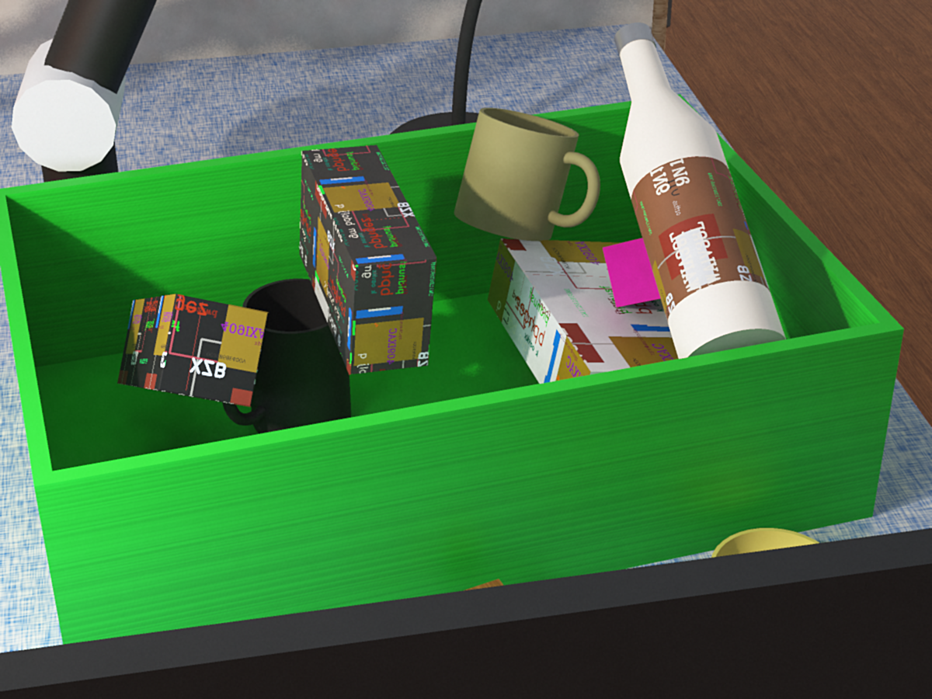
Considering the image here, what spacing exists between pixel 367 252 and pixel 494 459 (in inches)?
7.22

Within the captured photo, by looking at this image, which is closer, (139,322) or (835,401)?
(835,401)

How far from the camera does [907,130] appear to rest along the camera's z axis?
359.6 centimetres

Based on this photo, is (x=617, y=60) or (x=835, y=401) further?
(x=617, y=60)

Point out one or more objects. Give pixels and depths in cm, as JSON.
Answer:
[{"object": "box", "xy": [366, 259], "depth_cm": 121.3}]

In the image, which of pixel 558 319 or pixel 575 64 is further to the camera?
pixel 575 64

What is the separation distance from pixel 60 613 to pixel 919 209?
2521 millimetres

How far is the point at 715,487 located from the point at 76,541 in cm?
45.0

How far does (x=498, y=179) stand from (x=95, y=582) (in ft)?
1.58

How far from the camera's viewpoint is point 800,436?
1222mm

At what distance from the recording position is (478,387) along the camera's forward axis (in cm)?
142.7

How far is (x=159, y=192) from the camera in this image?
1400 millimetres

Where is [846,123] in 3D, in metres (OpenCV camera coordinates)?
(0.810, -0.482, 3.624)

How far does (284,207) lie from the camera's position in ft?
4.73

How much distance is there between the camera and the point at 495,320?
1.51 meters

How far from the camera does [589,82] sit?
193.3 cm

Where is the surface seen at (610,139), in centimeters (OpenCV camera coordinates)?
(12.8, -18.5, 150.3)

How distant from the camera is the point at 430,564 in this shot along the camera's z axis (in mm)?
1182
